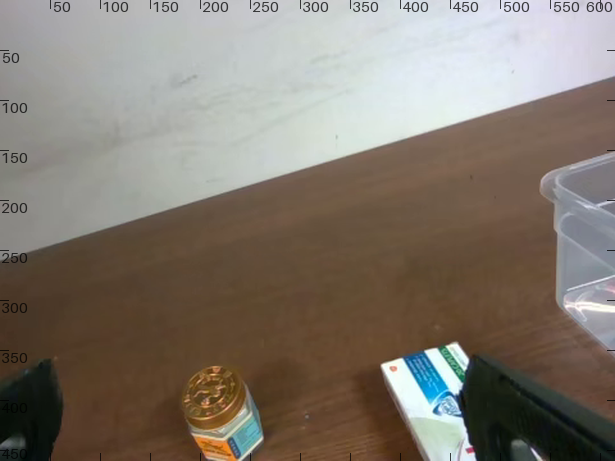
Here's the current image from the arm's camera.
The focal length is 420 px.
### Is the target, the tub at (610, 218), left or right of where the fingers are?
right

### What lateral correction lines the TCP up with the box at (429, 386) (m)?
0.096 to the right

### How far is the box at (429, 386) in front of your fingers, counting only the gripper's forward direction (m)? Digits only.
0.105

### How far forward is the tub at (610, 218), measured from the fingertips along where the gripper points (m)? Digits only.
0.138

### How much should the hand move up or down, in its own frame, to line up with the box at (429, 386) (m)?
0.113 down

